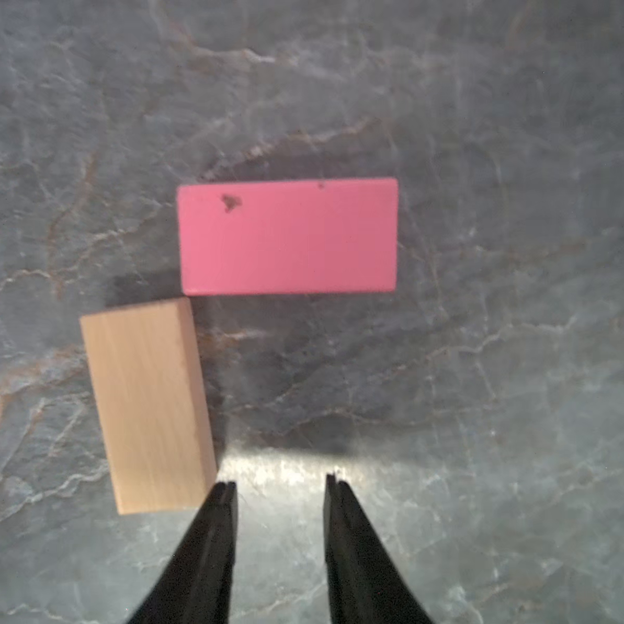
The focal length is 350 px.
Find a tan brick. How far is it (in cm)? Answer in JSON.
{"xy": [150, 405], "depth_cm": 10.5}
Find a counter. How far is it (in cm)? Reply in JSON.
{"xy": [533, 162], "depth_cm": 10.7}
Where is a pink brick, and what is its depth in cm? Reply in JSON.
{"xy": [288, 236], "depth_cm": 9.7}
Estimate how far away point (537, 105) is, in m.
0.10
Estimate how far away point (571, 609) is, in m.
0.12
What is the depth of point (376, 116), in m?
0.11
